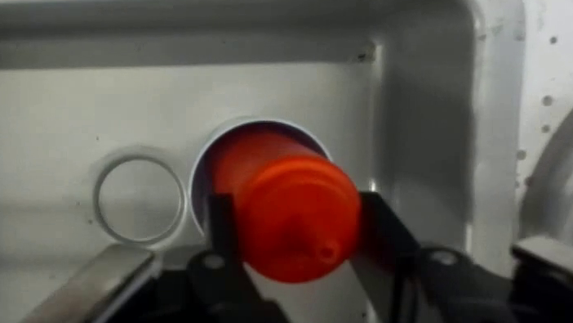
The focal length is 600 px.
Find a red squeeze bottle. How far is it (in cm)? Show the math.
Pixel: (295, 193)
Edge pixels: (235, 221), (345, 174)
Apparent span = √((345 - 235)² + (221 - 174)²) = 120 px
True span ≈ 3.0 cm
Distance = focal length · true span / apparent span = 600 · 3.0 / 120 = 15.0 cm
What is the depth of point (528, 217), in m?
0.190
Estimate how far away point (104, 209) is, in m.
0.271
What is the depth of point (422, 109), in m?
0.222
